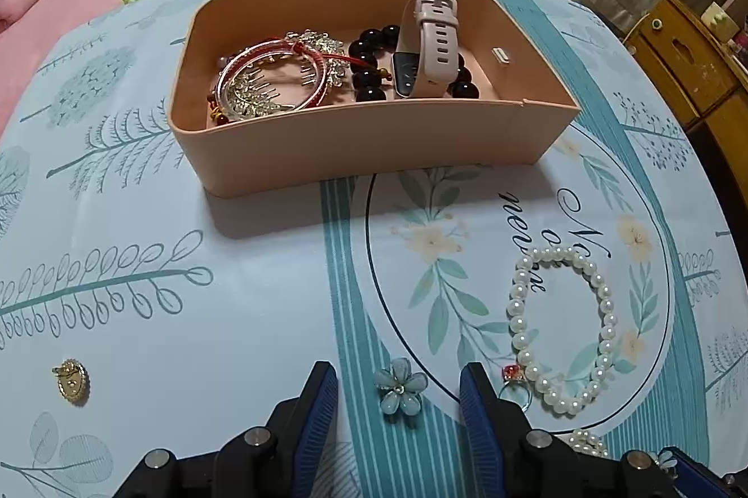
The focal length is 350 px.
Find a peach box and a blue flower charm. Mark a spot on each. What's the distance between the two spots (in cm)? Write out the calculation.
Peach box: pixel (525, 105), depth ≈ 12.6 cm
Blue flower charm: pixel (403, 387), depth ≈ 13.2 cm
Offset in the image plane ≈ 12.8 cm
Depth offset = 13.2 - 12.6 = 0.6 cm
Straight-line distance = √(offset in the image plane² + depth offset²) = √(12.8² + 0.6²) = 12.8 cm
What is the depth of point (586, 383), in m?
0.146
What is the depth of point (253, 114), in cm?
15.0
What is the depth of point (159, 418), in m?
0.111
